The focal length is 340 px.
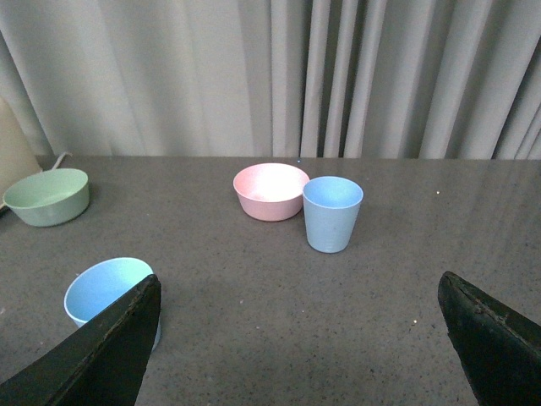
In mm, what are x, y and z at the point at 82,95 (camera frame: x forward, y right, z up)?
(676, -382, 227)

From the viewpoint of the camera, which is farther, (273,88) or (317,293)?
(273,88)

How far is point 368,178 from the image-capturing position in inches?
24.84

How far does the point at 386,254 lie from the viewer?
0.454 m

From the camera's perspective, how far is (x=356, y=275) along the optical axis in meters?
0.421

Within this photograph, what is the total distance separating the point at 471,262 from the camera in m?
0.438

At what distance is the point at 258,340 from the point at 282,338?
2.5cm

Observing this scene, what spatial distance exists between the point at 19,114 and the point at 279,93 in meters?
0.554

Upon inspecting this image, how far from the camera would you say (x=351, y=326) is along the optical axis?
35.9cm

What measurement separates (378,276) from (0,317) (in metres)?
0.442

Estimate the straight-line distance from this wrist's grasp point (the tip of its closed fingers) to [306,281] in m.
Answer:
0.323

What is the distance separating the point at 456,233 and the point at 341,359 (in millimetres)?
283

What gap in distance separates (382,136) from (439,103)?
119mm

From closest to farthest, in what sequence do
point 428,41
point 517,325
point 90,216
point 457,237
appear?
1. point 517,325
2. point 457,237
3. point 90,216
4. point 428,41

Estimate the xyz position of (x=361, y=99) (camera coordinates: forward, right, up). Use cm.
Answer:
(62.4, 16.8, 20.0)

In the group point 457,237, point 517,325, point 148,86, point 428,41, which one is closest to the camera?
point 517,325

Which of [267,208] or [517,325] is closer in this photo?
[517,325]

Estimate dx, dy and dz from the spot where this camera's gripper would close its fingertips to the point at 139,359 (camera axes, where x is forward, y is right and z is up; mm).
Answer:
(-15, -41, -17)

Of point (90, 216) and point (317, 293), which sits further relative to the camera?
point (90, 216)

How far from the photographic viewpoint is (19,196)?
0.538 meters

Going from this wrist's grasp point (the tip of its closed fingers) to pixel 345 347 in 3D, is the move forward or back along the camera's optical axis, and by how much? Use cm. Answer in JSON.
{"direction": "forward", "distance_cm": 23.8}

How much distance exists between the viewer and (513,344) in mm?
72

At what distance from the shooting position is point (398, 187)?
0.605 m

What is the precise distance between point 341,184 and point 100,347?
420 mm

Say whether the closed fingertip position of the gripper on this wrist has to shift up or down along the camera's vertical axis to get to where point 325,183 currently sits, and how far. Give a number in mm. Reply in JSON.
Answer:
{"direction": "up", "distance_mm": 54}

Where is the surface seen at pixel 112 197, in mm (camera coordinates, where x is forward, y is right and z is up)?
(586, -276, 17)

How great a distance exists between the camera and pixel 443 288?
9.8 centimetres
